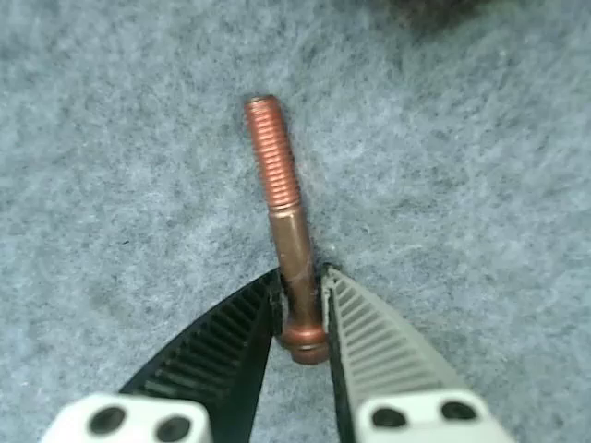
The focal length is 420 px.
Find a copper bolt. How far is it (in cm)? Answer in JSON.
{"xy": [287, 230], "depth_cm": 11.1}
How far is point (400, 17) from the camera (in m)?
0.097
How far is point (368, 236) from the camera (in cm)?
11.8
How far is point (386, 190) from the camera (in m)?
0.113
